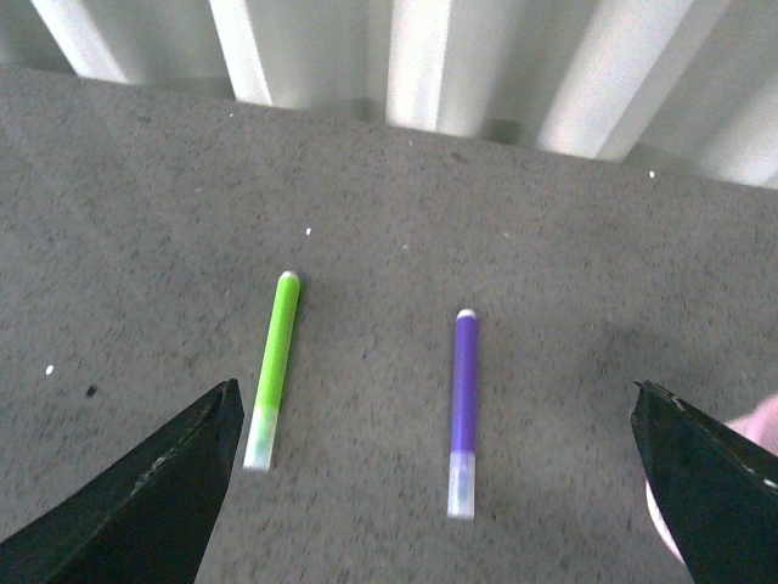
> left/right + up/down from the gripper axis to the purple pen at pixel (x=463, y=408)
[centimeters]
Shift 3.8 cm to the right and 14.3 cm down.
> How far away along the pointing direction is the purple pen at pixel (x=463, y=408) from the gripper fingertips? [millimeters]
153 mm forward.
